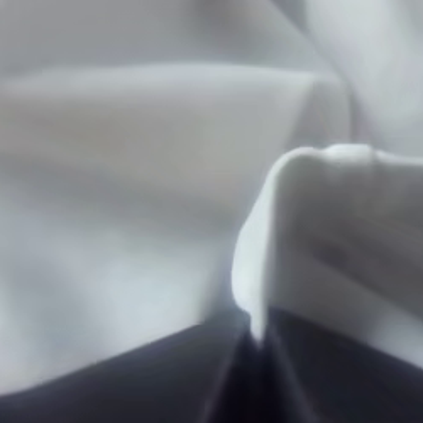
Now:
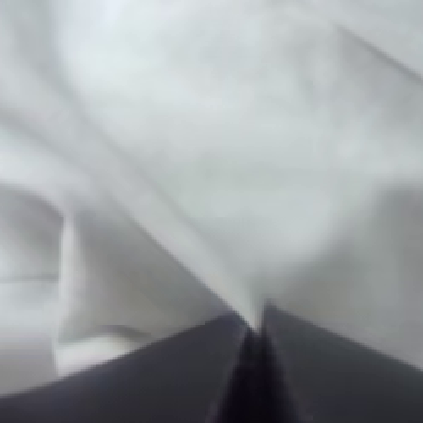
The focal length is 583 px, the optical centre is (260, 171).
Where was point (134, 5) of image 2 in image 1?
out of view
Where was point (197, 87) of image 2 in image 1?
out of view
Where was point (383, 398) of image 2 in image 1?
on the gripper
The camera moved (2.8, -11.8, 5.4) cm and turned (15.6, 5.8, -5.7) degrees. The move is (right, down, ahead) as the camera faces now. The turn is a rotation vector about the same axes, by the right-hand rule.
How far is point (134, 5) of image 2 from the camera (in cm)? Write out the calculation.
Same point in image 1: out of view, so can't triangulate
Depth: about 21.9 cm
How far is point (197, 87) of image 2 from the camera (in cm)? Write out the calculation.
Same point in image 1: out of view, so can't triangulate
Depth: about 20.4 cm
